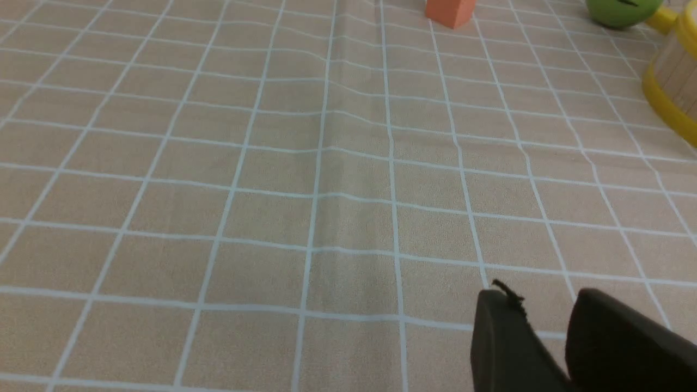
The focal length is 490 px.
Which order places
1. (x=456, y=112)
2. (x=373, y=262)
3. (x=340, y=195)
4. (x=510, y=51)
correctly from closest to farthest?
(x=373, y=262) < (x=340, y=195) < (x=456, y=112) < (x=510, y=51)

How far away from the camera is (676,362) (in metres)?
0.087

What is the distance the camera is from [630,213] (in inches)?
12.48

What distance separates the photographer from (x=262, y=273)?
0.814 ft

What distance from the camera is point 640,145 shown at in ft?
1.225

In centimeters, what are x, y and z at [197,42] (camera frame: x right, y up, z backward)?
(-12.4, 12.9, -39.8)

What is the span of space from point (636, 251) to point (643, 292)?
3.1 centimetres

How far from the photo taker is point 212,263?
9.78 inches

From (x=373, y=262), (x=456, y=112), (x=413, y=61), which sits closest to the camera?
(x=373, y=262)

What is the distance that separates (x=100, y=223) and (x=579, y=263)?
0.262 metres

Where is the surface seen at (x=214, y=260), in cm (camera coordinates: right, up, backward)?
(-6.9, -3.0, -25.0)

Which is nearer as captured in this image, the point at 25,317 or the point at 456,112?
the point at 25,317

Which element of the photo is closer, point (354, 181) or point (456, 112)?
point (354, 181)

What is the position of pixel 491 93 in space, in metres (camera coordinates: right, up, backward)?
(0.114, 0.088, -0.399)

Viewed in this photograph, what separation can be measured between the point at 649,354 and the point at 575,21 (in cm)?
52.3

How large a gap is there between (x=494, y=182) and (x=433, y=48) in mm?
173

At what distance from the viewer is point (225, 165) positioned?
300 millimetres

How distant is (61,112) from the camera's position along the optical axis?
31.5cm

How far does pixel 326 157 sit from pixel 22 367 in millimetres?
191

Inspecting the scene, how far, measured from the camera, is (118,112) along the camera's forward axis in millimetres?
323

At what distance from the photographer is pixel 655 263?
0.947 feet

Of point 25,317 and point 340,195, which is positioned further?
point 340,195

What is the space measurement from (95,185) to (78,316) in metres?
0.085
